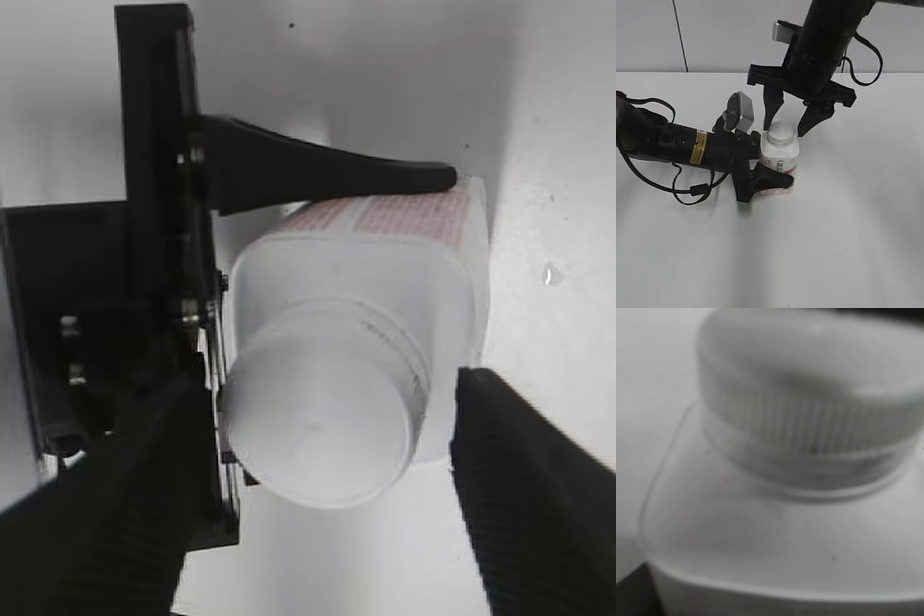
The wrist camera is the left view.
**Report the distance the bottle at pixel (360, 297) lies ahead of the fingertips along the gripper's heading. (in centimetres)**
0.6

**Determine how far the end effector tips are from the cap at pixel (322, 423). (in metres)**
0.012

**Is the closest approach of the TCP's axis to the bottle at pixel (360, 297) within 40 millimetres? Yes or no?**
yes

